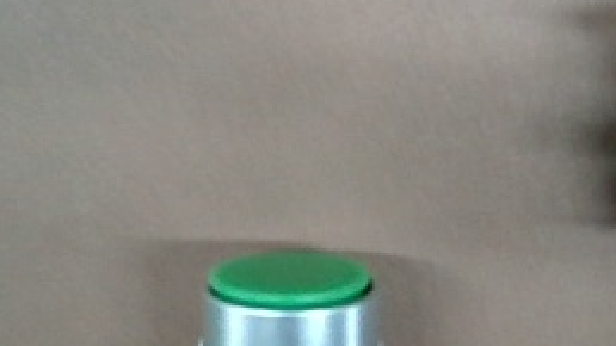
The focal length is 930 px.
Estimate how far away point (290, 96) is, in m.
0.15
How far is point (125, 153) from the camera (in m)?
0.15
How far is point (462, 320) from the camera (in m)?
0.16
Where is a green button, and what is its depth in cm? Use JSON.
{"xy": [287, 282], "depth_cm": 13.8}
